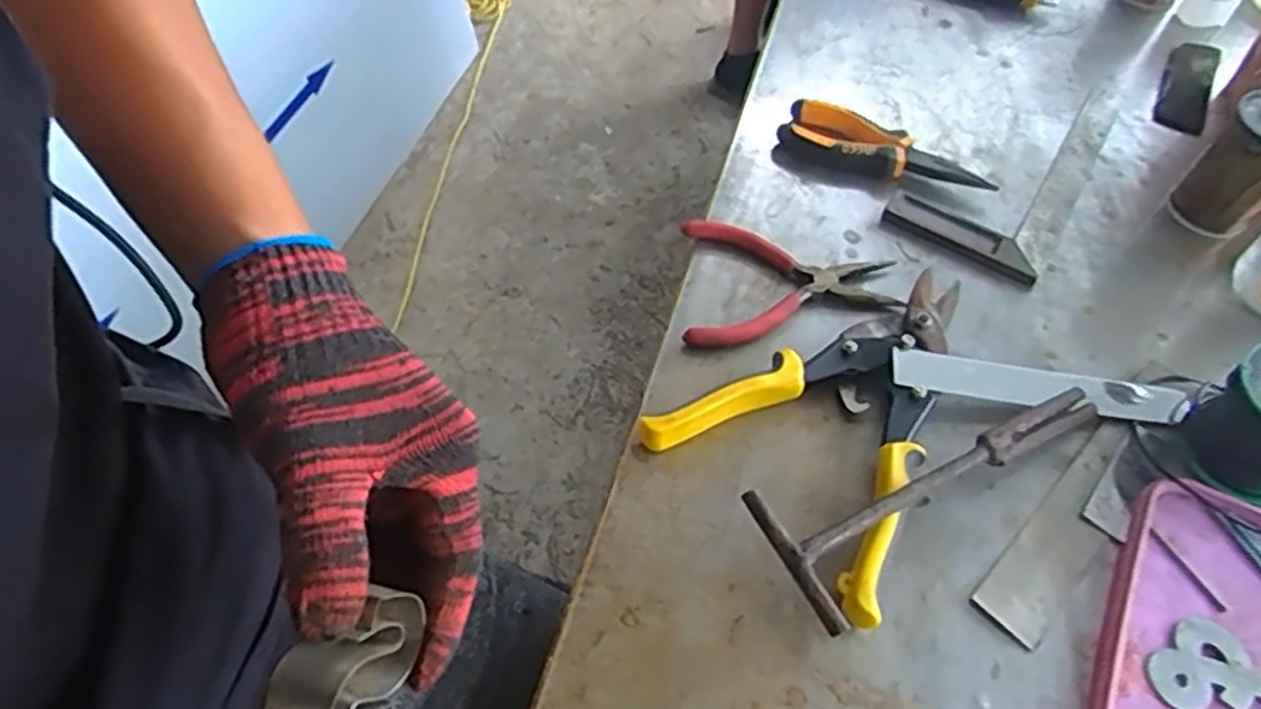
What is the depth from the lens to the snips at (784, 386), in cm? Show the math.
Edges: (928, 269), (858, 627)
Real size parallel to the image plane ≈ 21.4 cm
Size in the image = √((928 − 858)² + (627 − 269)²) = 365 px
Focal length ≈ 810 px
Depth = focal length × real size ÷ size in the image = 810 × 21.4 ÷ 365 = 47.5 cm
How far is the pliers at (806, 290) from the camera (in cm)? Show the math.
Edges: (680, 228), (904, 307)
Real size parallel to the image plane ≈ 15.7 cm
Size in the image = √((904 − 680)² + (307 − 228)²) = 238 px
Depth = focal length × real size ÷ size in the image = 810 × 15.7 ÷ 238 = 53.4 cm
